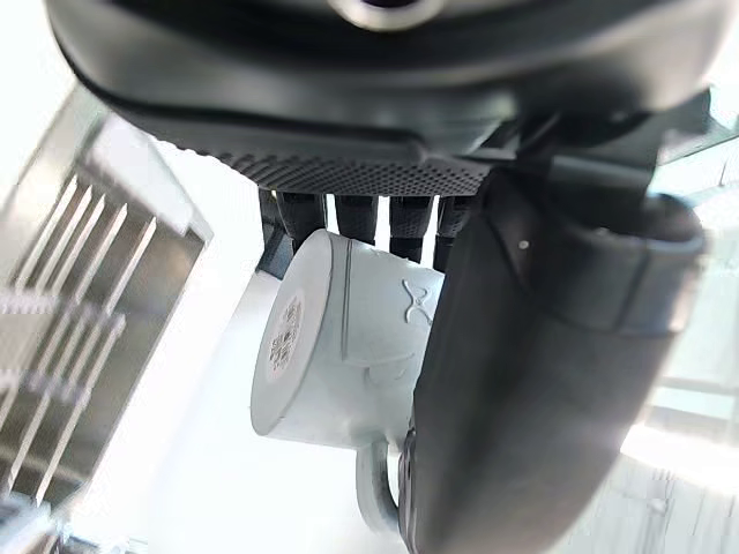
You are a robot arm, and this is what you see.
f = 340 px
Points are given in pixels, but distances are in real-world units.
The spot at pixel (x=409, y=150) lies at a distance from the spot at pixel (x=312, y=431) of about 80 millimetres.
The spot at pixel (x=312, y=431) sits 99 millimetres from the camera.
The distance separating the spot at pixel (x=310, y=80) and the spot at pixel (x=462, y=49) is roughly 18 millimetres.
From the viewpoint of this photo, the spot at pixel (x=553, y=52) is 37 millimetres away.
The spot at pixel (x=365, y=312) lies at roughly 97 millimetres from the camera.
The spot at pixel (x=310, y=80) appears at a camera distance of 42 millimetres.
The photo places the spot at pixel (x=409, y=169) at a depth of 72 millimetres.
